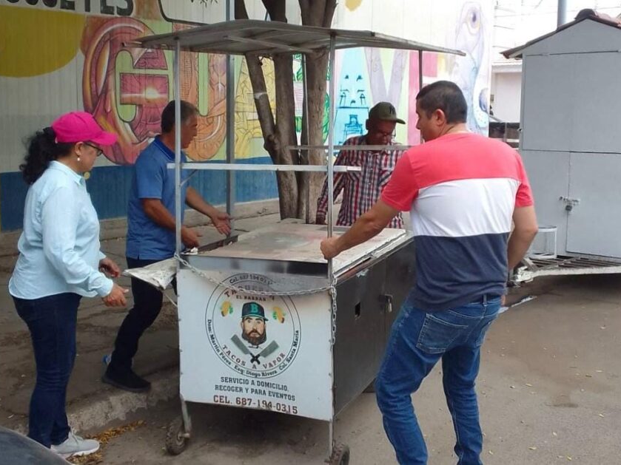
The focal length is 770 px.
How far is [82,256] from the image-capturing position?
383 centimetres

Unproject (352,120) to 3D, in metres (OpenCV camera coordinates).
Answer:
(0.79, -2.09, 14.40)

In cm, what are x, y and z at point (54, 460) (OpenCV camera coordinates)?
(-83, 74, 252)

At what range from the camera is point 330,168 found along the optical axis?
385cm

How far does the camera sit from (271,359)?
4.05 meters

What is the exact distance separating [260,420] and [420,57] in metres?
2.71

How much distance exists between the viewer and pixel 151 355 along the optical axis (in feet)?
18.2

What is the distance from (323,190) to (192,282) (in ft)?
7.56

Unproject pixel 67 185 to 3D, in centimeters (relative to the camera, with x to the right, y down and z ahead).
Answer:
(-115, -22, 370)

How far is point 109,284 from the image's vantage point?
12.3ft

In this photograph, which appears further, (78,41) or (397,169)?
(78,41)

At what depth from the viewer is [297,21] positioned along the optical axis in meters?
12.1

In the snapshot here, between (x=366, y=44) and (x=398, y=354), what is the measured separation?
213 centimetres

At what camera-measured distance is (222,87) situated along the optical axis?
11.2 meters

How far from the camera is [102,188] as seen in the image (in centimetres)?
953

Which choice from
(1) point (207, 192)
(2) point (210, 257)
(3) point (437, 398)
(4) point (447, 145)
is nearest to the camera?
(4) point (447, 145)

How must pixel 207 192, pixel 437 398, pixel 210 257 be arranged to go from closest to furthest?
pixel 210 257 < pixel 437 398 < pixel 207 192

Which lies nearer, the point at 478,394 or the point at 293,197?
the point at 478,394

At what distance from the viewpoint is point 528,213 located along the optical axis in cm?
362

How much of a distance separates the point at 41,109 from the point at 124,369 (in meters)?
4.79

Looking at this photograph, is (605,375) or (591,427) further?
(605,375)

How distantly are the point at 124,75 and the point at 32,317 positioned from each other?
6.43 meters

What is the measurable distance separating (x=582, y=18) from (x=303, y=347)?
5175 millimetres
